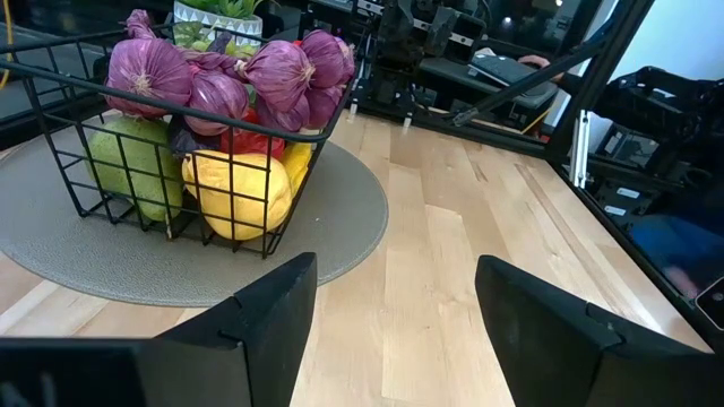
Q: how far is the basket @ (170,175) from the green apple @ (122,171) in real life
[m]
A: approximately 0.04 m
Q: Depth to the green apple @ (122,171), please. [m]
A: approximately 0.29 m
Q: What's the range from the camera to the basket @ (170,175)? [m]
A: approximately 0.29 m
